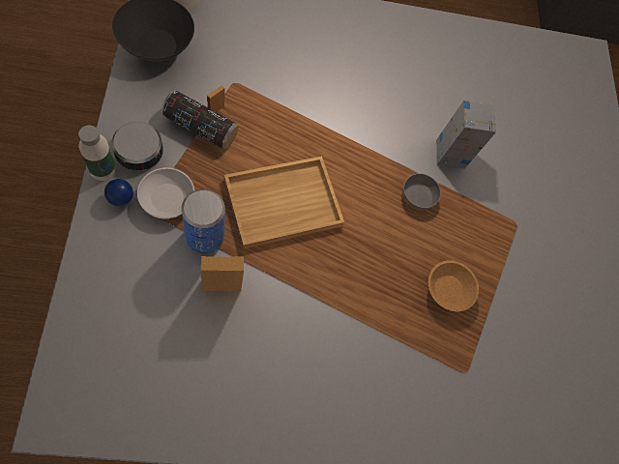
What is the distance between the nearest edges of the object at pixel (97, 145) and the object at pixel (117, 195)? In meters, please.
0.020 m
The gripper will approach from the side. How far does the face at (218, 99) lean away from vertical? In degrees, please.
1 deg
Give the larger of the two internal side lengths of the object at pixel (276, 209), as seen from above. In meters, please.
0.174 m
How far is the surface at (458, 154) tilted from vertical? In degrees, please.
0 deg
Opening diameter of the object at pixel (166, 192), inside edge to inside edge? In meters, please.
0.092 m
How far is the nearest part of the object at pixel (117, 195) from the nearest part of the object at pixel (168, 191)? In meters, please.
0.007 m
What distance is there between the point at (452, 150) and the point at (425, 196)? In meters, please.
0.100 m
